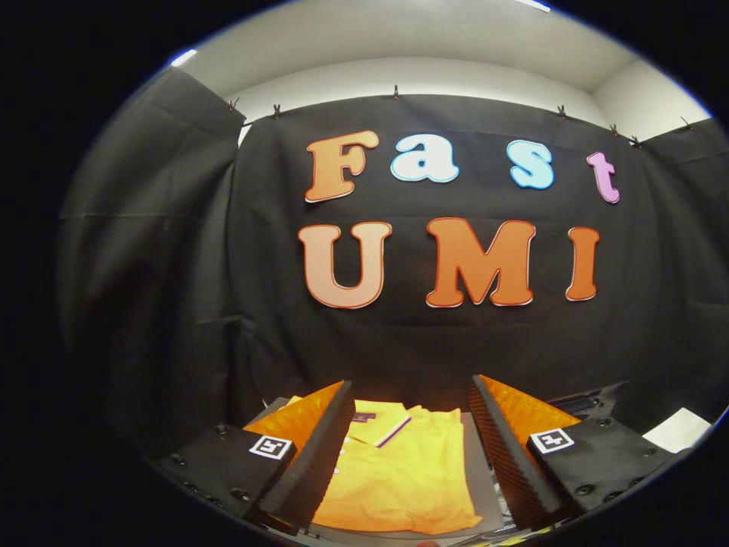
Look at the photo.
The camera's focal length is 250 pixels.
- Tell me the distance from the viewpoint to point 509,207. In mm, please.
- 727 mm
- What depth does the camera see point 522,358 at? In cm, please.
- 71.9 cm
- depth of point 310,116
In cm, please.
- 90.8 cm
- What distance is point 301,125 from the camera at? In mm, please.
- 914 mm
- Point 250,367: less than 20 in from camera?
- No
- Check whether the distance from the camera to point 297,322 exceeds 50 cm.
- Yes
